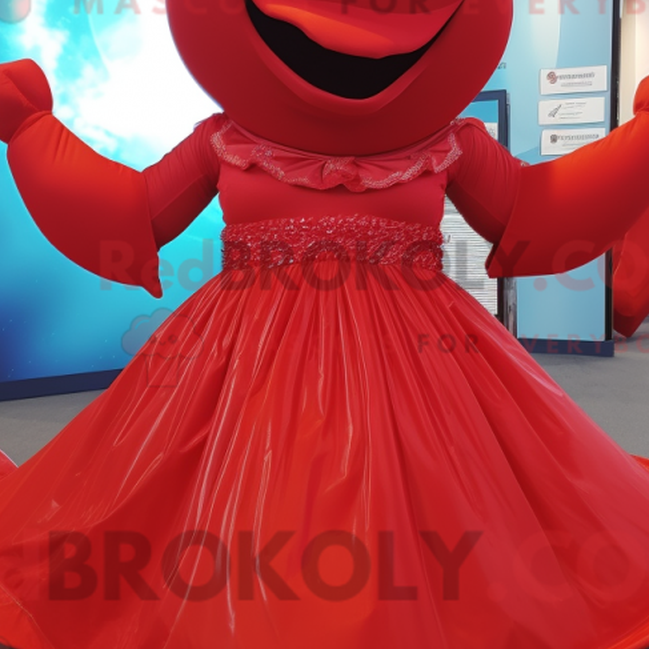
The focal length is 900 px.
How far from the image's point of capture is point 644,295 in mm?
4751

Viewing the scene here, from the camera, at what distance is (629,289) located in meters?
4.76

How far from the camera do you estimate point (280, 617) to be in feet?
3.85

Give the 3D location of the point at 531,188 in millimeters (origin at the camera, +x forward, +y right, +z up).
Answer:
(1537, 357, 235)

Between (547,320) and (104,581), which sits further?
(547,320)

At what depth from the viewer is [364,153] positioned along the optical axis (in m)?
1.44

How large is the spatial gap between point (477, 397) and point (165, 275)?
2.79 metres

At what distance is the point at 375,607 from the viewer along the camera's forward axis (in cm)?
116

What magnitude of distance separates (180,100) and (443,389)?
291 centimetres

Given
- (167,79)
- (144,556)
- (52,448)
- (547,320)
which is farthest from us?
(547,320)

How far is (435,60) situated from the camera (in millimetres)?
1381

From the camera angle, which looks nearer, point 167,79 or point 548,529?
point 548,529

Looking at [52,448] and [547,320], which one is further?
[547,320]

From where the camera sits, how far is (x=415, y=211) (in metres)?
1.46

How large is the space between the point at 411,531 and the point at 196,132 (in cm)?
76

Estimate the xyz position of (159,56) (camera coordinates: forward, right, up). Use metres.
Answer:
(3.85, -0.71, 1.15)

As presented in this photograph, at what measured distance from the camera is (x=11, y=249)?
3.73m

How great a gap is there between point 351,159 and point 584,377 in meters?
2.79

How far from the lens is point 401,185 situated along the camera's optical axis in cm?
143

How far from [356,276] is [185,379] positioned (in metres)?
0.31

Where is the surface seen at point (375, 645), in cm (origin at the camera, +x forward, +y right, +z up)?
(115, 6, -40)

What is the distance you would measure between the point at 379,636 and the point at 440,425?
1.00 feet

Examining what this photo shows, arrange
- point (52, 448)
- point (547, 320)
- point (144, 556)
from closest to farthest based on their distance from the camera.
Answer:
point (144, 556) → point (52, 448) → point (547, 320)
